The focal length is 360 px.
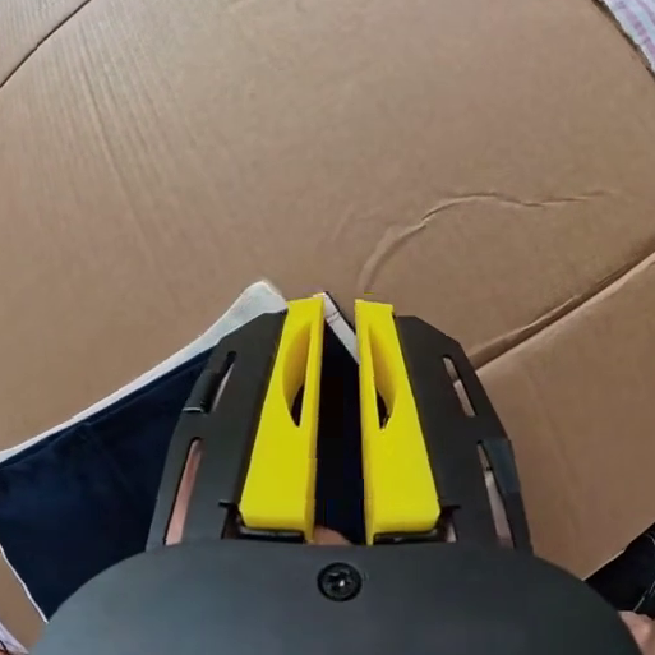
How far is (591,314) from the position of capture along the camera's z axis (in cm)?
29.2

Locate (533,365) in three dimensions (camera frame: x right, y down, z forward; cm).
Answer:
(19.3, 3.8, 30.5)

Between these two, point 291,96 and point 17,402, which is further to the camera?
point 17,402

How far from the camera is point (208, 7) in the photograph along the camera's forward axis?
30.0cm

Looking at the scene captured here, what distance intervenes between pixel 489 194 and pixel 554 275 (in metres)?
0.097

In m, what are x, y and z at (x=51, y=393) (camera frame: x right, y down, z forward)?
(-0.351, 0.090, 0.375)

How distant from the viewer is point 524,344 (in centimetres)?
30.4

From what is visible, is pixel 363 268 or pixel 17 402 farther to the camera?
pixel 17 402

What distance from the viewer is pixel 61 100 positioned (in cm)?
33.3

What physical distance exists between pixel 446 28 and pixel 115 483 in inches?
23.41

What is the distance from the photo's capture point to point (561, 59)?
0.260 m

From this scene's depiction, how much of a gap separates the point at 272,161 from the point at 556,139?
277mm

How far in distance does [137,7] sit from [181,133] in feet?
0.768

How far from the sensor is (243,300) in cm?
30.5

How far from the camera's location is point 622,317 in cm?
28.9

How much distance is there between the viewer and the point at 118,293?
34.6cm

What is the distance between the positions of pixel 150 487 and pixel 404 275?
334 millimetres

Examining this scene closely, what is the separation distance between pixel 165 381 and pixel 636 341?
1.567 feet

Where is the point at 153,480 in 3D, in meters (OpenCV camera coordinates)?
(-0.180, 0.162, 0.332)

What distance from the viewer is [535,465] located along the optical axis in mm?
316
